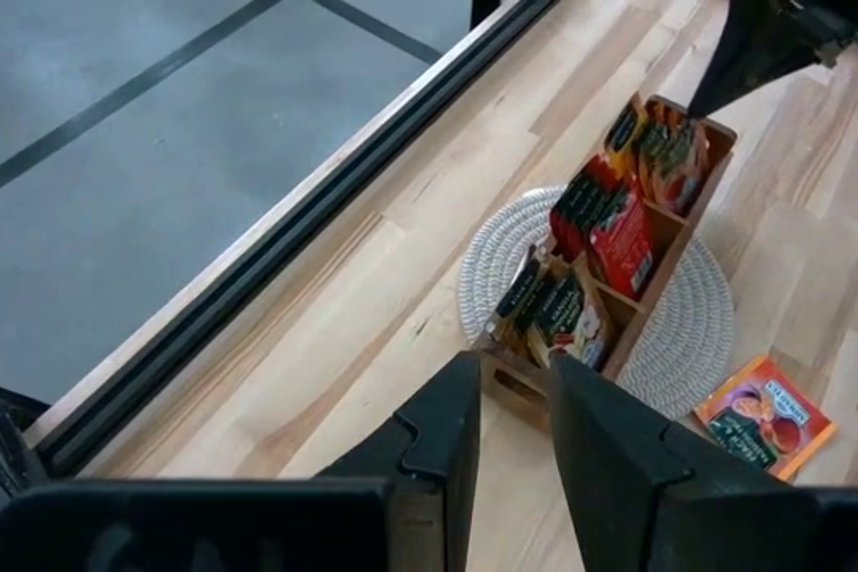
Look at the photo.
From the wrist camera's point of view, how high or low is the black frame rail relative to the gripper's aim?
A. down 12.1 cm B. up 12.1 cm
A
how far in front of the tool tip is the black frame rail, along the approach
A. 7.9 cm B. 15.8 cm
B
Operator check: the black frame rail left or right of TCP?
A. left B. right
A
